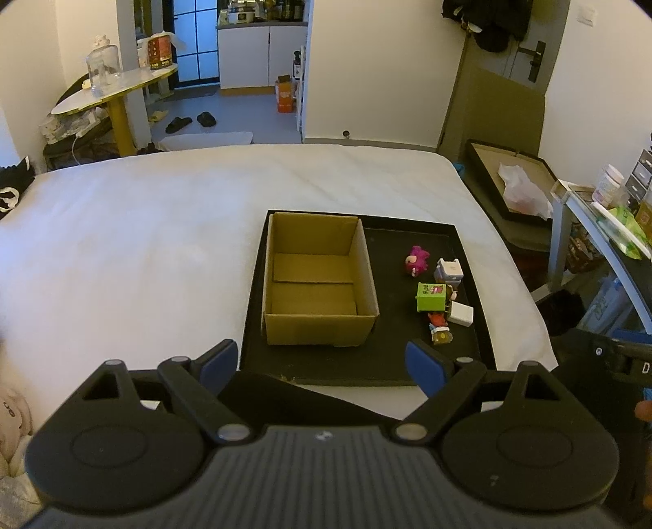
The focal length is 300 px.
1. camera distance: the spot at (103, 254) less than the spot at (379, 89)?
yes
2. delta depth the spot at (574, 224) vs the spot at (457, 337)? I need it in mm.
140
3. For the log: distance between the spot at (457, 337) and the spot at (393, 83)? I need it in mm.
1637
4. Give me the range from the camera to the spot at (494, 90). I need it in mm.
810
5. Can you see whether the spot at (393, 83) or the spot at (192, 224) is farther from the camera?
spot at (393, 83)
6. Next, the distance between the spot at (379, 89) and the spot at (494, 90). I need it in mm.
920
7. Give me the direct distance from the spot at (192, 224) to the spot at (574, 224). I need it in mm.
991
